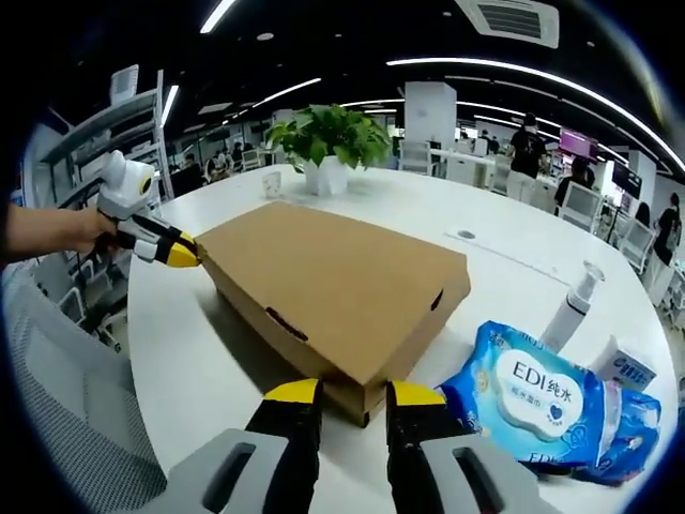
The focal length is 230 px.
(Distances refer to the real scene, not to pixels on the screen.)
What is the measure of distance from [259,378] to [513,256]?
0.461 meters

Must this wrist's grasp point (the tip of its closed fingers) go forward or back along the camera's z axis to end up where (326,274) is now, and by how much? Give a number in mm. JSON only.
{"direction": "forward", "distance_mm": 34}

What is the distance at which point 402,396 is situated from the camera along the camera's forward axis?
9.0 centimetres

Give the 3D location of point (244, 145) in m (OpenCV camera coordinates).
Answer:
(-3.053, -3.663, 5.077)

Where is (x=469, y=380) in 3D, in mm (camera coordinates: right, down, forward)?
(87, 79, 140)

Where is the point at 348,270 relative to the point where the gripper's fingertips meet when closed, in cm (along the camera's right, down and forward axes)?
(-1.5, -5.9, 3.8)

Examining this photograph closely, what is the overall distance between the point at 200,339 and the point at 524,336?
360mm

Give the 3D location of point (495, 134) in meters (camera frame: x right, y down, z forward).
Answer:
(3.838, -3.818, 4.364)

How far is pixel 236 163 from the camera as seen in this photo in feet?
15.583

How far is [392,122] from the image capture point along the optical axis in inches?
193.30

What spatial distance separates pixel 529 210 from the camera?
25.27 inches

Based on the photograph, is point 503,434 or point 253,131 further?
point 253,131

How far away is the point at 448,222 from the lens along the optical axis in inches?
19.35

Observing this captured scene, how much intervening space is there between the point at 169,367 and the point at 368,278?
251mm

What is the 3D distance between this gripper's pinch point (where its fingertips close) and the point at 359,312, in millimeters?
35

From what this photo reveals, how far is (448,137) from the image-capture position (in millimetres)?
4266

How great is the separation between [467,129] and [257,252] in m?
6.688

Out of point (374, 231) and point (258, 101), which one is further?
point (258, 101)

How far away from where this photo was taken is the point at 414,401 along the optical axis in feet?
0.279

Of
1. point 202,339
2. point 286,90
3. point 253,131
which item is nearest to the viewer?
point 202,339

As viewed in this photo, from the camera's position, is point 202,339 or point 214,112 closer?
point 202,339

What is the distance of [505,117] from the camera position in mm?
3968

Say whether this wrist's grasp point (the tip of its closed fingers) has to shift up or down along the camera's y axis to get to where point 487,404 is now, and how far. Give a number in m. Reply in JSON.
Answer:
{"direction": "down", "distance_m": 0.042}

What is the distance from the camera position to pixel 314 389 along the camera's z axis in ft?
0.317

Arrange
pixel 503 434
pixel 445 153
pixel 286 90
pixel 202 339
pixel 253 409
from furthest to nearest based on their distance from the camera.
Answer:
1. pixel 286 90
2. pixel 445 153
3. pixel 202 339
4. pixel 253 409
5. pixel 503 434

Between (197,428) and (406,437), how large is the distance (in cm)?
19.7

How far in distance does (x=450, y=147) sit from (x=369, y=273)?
5636 mm
